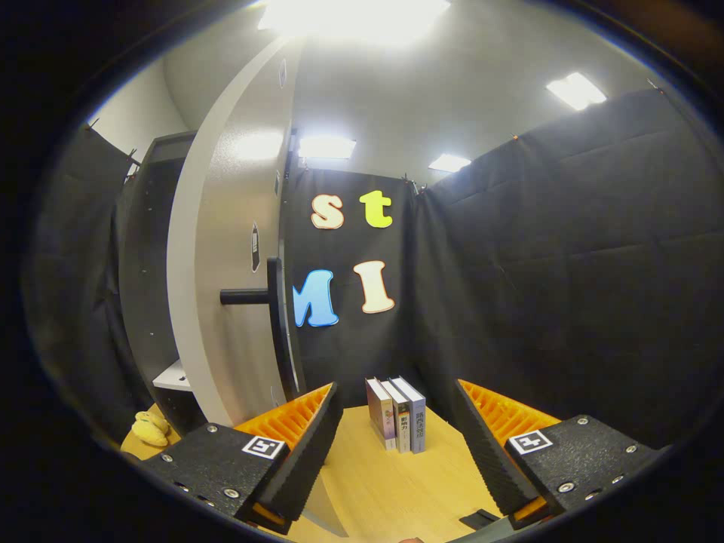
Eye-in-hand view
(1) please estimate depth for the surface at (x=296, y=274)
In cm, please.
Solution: I'd say 116.7 centimeters.
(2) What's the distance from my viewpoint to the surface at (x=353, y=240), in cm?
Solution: 130.9 centimeters from the camera.
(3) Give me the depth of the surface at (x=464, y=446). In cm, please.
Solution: About 50.6 centimeters.
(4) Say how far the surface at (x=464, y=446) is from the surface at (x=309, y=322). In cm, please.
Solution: 88.9 centimeters
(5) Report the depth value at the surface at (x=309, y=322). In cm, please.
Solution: I'd estimate 112.0 centimeters.
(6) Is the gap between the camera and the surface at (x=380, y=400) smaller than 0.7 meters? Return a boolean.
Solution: True
